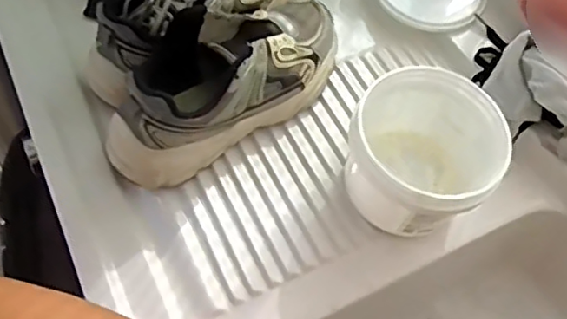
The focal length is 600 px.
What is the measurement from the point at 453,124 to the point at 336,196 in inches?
4.93

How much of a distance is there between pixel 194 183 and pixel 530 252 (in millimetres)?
341

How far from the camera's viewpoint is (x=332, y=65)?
0.60 metres

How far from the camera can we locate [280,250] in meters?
0.52

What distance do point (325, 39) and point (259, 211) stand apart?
0.18 meters

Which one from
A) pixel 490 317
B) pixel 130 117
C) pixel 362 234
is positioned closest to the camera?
pixel 130 117

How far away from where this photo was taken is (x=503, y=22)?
2.159 ft

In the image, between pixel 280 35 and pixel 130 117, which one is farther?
pixel 280 35

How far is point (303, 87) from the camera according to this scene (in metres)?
0.57

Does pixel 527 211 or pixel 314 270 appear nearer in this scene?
pixel 314 270

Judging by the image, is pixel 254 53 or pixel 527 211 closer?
pixel 254 53

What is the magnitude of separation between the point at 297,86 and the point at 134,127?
0.16m

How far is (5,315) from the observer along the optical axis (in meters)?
0.33

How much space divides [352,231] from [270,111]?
134 mm

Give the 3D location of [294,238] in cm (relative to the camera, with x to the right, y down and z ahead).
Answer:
(1.0, 6.9, 52.7)

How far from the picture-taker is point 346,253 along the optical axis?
0.53m

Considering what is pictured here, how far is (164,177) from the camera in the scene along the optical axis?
52.1 centimetres

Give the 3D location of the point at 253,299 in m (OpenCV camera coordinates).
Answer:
(-0.025, 0.115, 0.498)

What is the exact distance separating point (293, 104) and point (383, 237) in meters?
0.15

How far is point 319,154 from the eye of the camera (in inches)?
22.35

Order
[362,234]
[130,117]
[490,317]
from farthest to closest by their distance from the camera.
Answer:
[490,317], [362,234], [130,117]

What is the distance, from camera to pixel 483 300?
2.073 ft

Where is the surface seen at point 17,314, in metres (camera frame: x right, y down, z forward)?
(-0.145, 0.084, 0.328)
